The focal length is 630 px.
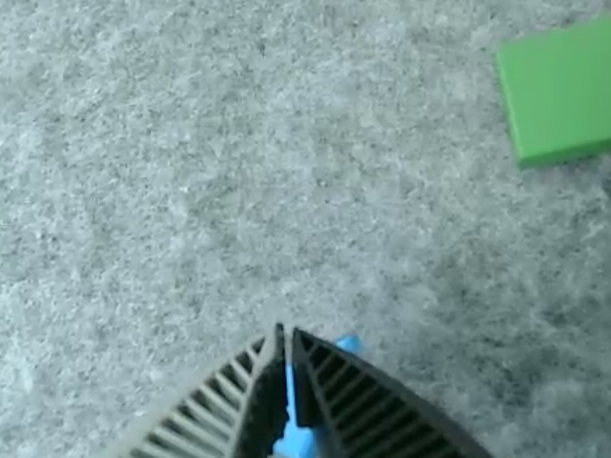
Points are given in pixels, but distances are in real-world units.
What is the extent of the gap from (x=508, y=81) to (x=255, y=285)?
91 millimetres

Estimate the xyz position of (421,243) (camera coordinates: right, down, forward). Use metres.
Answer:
(0.032, 0.004, 0.173)

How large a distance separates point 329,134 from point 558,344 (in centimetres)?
8.9

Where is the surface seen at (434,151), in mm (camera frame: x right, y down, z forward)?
(37, -22, 180)

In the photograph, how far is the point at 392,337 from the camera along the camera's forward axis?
0.551 ft

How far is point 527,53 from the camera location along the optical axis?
16.8 centimetres

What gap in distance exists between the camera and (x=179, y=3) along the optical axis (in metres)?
0.225

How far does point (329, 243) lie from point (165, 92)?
8.1cm

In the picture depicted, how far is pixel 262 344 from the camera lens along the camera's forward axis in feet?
0.400

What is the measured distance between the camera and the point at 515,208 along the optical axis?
16.7cm

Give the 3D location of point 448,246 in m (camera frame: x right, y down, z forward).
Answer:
(0.039, 0.005, 0.170)

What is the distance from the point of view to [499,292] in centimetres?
16.2

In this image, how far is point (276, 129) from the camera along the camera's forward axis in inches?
7.82

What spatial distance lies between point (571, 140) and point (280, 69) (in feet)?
0.306

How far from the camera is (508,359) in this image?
0.157 metres

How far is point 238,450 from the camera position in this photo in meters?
0.093

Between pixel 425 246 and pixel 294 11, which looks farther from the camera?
pixel 294 11

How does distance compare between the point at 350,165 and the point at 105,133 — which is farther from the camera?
the point at 105,133

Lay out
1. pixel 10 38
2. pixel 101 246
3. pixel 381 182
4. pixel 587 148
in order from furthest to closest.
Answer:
1. pixel 10 38
2. pixel 101 246
3. pixel 381 182
4. pixel 587 148

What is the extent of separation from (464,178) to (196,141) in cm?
8.7

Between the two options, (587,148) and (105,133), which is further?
(105,133)

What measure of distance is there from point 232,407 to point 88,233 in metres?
0.124

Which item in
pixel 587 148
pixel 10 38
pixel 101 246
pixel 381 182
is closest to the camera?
pixel 587 148
